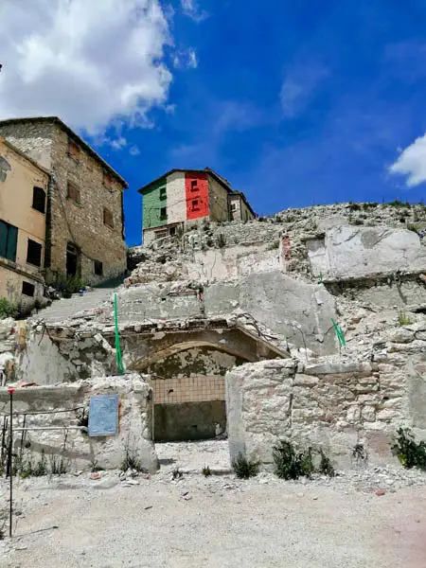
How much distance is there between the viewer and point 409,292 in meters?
13.4

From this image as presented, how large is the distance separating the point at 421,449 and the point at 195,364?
8752 mm

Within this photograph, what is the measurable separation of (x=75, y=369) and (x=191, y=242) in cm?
1314

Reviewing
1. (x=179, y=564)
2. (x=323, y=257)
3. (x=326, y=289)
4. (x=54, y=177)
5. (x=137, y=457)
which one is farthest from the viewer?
(x=54, y=177)

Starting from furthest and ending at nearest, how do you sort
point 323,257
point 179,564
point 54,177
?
point 54,177 > point 323,257 > point 179,564

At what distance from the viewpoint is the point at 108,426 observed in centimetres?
641

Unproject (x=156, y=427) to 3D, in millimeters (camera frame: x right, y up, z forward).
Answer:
(-1799, -4581, 13391)

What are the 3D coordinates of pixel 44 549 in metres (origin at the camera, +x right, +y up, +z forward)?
(-1.66, -2.61, 4.12)

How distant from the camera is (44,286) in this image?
725 inches

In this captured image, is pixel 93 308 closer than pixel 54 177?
Yes

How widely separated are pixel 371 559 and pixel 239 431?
288cm

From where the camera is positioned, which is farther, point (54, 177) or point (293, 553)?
point (54, 177)

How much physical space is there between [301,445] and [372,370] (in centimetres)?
154

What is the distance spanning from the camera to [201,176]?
3266cm

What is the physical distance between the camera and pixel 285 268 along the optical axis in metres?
17.9

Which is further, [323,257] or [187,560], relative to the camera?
[323,257]

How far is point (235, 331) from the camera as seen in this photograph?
12016 millimetres

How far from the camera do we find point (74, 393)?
263 inches

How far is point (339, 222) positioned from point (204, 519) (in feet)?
52.3

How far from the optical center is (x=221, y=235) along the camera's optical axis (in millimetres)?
23312

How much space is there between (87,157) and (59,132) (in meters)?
2.53

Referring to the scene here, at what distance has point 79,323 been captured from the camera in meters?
12.4

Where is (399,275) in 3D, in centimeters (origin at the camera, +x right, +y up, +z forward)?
(603, 29, 1352)
